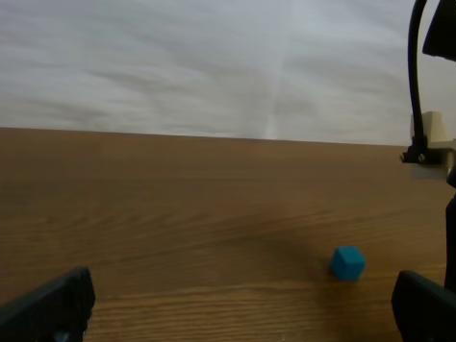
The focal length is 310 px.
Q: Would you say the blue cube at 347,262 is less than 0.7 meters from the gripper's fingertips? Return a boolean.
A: True
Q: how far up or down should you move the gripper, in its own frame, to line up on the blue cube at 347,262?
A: 0.169 meters down
